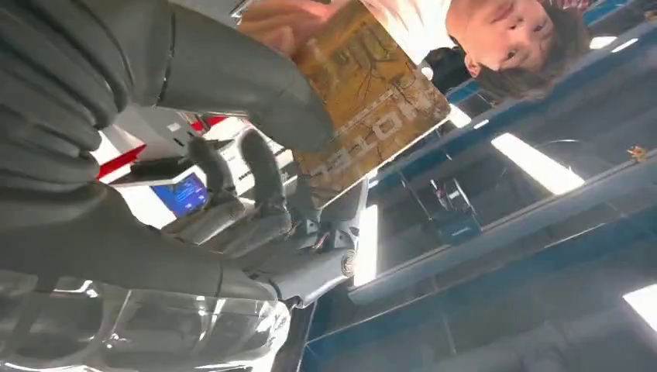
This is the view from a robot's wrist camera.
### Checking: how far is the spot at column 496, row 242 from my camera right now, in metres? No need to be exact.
2.47 m

